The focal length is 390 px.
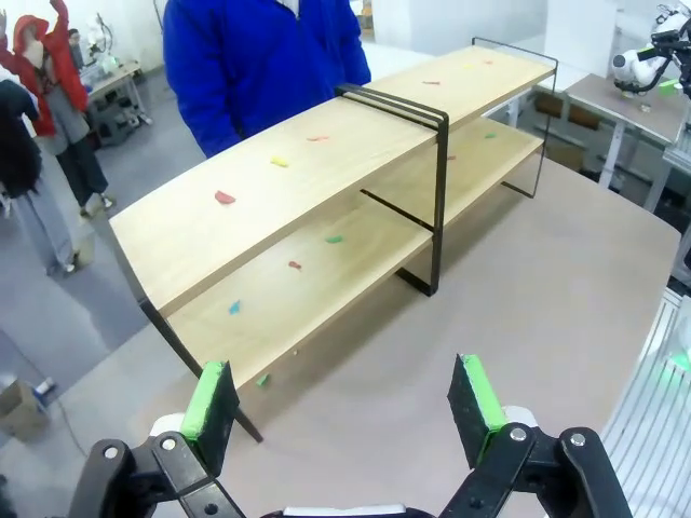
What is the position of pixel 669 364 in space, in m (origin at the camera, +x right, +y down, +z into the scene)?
(0.762, 0.234, 0.670)

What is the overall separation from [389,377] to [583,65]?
7.080 feet

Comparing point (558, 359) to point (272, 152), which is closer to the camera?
point (272, 152)

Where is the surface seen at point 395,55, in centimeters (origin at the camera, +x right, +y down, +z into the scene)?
(24.3, -100.6, 169.2)

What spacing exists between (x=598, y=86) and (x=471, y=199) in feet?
5.34

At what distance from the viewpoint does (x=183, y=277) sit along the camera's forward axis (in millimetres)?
354

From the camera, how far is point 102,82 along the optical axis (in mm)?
2713

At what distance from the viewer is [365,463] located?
53.0 cm

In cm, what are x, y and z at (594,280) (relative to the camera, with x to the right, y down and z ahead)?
(51.6, 3.2, 69.9)

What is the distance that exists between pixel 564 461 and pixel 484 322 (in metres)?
0.62

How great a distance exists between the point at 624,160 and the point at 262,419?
9.906 ft

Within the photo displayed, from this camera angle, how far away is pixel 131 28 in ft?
10.62

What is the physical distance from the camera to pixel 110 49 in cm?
316.6

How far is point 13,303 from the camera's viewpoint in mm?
1935

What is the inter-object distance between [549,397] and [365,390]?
0.31 meters

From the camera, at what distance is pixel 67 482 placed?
113.7 centimetres

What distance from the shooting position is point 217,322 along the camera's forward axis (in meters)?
0.54

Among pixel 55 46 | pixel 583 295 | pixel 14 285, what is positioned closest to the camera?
pixel 583 295

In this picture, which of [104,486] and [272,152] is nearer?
[104,486]

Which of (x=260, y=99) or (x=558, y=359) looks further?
(x=260, y=99)

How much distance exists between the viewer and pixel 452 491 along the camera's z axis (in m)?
0.48

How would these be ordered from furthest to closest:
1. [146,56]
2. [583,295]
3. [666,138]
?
[146,56], [666,138], [583,295]

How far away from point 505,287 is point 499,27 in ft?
7.38
